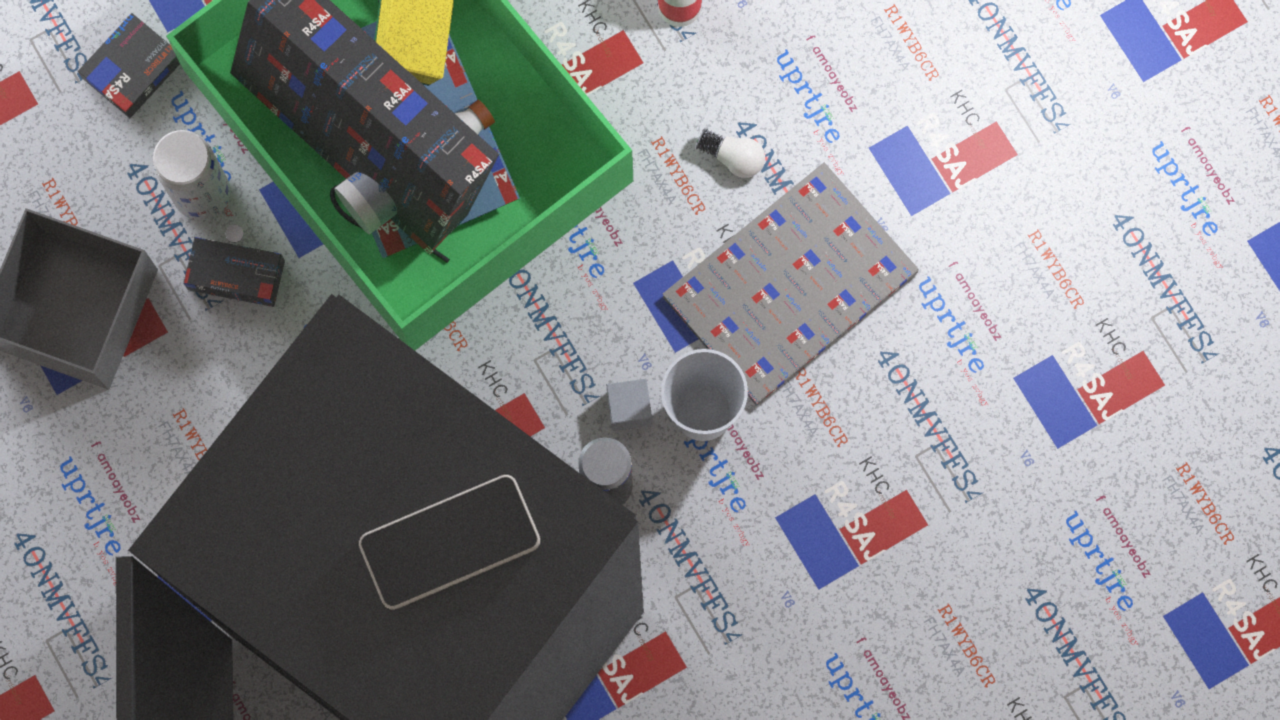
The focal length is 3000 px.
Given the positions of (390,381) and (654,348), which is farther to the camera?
(654,348)

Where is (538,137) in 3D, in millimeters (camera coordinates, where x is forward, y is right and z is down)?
(3210, -109, -238)

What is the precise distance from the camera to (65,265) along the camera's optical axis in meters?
3.185

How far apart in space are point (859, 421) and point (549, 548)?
704 mm

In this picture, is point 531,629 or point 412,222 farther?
point 412,222

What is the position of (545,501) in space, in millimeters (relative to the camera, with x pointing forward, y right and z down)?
(2526, -80, 119)

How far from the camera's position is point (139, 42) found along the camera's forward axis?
321.1cm

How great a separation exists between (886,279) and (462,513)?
793 mm

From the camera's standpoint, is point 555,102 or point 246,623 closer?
point 246,623

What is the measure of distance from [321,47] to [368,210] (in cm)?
19.9

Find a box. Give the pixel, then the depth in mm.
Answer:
[130, 65], 3206 mm

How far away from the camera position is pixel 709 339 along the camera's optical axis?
315.0cm

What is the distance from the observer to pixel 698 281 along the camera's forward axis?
316.3 cm

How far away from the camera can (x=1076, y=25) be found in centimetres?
323.4

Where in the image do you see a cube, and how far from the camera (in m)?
(629, 404), 3.108 m

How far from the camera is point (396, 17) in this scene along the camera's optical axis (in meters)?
3.096

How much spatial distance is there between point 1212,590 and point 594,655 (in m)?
0.660

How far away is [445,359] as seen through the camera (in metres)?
3.163

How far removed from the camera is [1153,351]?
315.8 cm
